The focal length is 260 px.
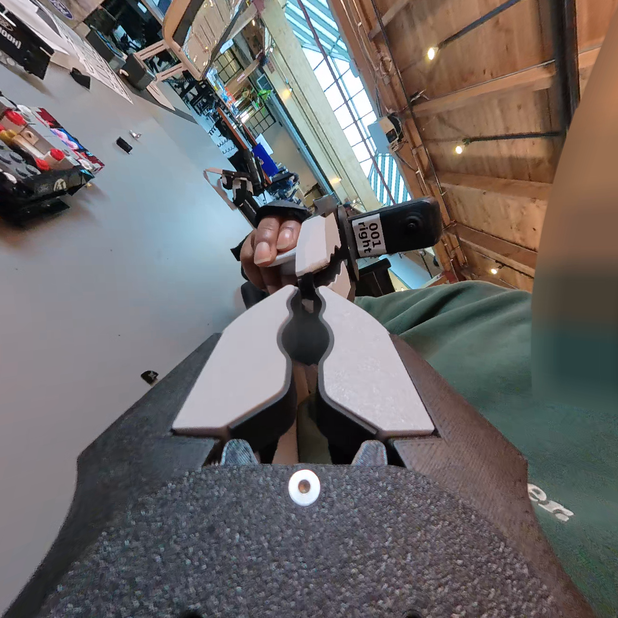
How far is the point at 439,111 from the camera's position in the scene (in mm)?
3580

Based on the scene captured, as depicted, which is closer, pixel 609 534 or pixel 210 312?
pixel 609 534

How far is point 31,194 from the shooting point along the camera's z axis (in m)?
0.141

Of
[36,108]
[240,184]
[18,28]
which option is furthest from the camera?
[240,184]

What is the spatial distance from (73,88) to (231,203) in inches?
25.41

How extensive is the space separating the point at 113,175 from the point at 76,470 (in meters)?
0.286

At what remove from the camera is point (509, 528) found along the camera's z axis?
0.047 metres

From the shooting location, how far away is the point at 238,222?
0.618 metres

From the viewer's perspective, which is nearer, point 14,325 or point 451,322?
point 14,325

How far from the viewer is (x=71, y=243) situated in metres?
0.175

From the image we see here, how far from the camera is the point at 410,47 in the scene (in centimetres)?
371.9

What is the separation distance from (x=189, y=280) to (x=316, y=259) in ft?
0.596

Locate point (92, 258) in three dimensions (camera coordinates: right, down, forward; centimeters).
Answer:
(-15.3, -3.6, 18.3)

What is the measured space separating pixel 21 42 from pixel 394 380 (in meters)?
0.404

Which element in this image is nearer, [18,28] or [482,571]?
[482,571]

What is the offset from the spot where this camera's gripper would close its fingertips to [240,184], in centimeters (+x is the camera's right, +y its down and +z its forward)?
(-24.2, -43.4, 77.8)

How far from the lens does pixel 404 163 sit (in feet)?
16.181

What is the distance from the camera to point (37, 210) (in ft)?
0.532

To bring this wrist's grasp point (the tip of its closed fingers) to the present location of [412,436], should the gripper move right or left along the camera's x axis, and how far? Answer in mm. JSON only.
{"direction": "right", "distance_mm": 26}

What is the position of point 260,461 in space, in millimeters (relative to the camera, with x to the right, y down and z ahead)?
(-38, 120, 205)

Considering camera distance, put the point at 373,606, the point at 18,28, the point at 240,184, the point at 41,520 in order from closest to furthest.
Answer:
1. the point at 373,606
2. the point at 41,520
3. the point at 18,28
4. the point at 240,184

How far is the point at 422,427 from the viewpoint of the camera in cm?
6.4

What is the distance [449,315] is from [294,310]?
0.908 feet

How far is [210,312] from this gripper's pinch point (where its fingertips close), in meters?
0.168

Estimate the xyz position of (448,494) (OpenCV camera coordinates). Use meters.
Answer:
(0.026, 0.035, 0.049)

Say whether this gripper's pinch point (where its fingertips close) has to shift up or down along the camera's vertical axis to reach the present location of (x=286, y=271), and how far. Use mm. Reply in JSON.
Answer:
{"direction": "up", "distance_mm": 24}

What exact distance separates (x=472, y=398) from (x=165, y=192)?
43.8cm
